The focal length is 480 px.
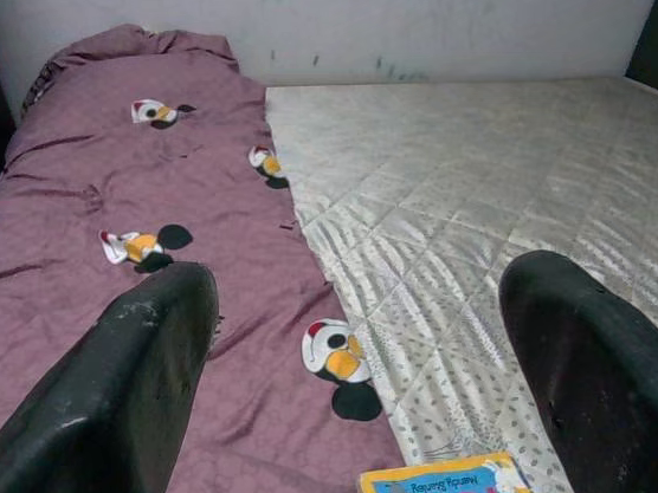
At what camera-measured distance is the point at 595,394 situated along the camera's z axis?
0.069m

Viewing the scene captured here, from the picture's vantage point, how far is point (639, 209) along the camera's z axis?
0.871m

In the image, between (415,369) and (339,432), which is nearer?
(339,432)

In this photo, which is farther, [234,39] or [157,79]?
[234,39]

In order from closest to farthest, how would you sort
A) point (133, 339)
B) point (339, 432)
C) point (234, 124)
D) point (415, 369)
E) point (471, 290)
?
point (133, 339) < point (339, 432) < point (415, 369) < point (471, 290) < point (234, 124)

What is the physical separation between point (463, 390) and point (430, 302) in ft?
0.468

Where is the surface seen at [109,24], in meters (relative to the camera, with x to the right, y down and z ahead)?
(-0.516, -0.522, 1.148)

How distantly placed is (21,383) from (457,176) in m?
0.766

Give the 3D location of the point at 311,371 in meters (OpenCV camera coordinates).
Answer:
(-0.018, 0.132, 0.506)

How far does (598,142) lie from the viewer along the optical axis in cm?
112.2

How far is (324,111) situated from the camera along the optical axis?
117.4 centimetres

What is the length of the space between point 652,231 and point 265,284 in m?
0.662

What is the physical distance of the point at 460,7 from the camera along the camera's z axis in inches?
52.72

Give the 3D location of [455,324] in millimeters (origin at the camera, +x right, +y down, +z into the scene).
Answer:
(158, 98, 605)

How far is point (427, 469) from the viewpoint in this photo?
427 millimetres

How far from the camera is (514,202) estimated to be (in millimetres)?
864

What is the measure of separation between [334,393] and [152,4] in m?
1.064

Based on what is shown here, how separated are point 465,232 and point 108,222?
0.547 m

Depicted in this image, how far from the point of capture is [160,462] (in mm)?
75

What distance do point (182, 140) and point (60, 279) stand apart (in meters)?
0.404

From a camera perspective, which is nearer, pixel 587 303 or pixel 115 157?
pixel 587 303

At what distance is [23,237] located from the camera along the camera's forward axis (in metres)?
0.684

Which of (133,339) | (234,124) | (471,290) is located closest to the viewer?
(133,339)
